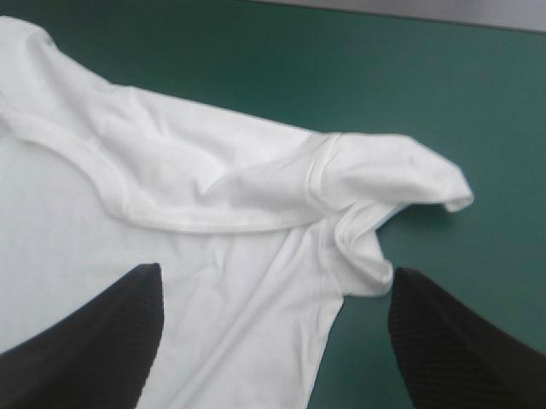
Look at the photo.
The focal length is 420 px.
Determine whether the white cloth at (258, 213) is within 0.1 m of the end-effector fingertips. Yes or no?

No.

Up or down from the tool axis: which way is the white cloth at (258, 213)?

Down.

